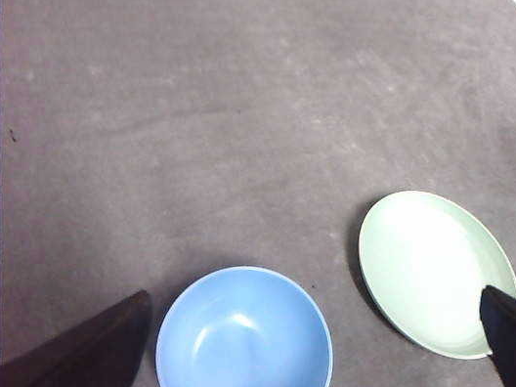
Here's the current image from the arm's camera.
Query: Can you tell me how I should move the hand, sideways, vertically and forward or back, to get to the bowl seen at column 244, row 347?
[A] right by 6.7 centimetres / down by 19.7 centimetres / forward by 22.0 centimetres [B] right by 6.7 centimetres / up by 19.7 centimetres / forward by 22.0 centimetres [C] left by 6.7 centimetres / down by 19.7 centimetres / forward by 22.0 centimetres [D] left by 6.7 centimetres / up by 19.7 centimetres / forward by 22.0 centimetres
Result: C
Query: Measure the sideways offset of the green plate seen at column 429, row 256 from the jaws.
[A] left by 13.1 centimetres [B] right by 13.1 centimetres
Result: B
Query: How far forward, along the gripper's axis, is the green plate from the tips of the jaws?
[A] 36.1 centimetres [B] 20.2 centimetres
Result: A
